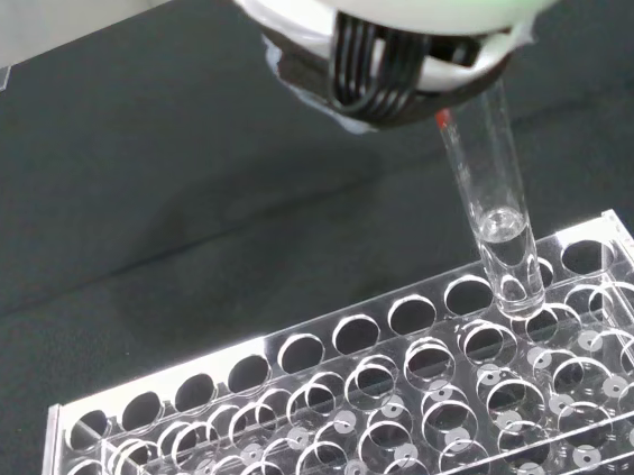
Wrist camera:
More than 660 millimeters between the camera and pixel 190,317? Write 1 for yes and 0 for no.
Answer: 0
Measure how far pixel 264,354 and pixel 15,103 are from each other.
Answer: 465 millimeters
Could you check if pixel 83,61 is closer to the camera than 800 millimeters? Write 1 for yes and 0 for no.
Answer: 1
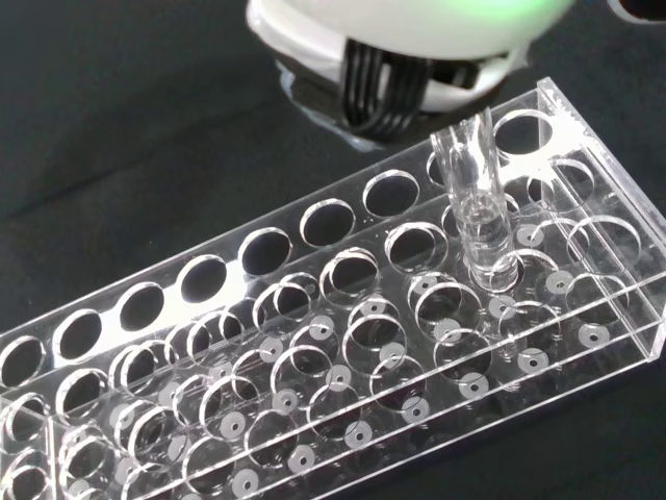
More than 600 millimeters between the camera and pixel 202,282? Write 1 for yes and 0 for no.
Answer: 0
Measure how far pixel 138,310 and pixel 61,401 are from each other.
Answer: 44 millimeters
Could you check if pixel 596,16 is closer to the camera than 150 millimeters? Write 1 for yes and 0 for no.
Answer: 0
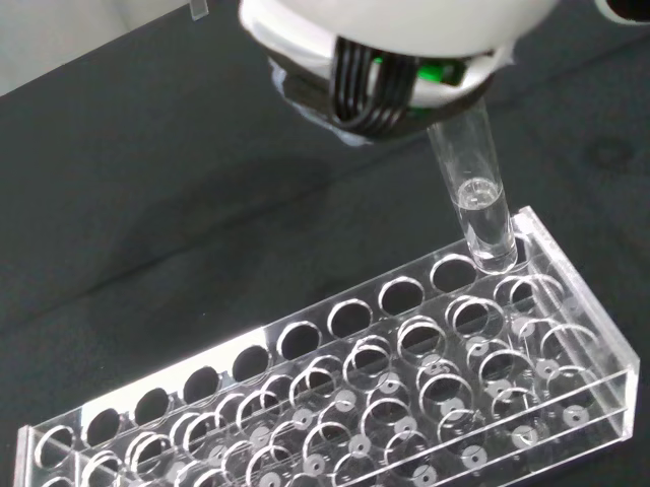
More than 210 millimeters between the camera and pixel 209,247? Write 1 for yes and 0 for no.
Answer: 1
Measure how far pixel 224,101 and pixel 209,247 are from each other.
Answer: 156 millimeters
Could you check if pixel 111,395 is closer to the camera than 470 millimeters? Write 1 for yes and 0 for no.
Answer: 1
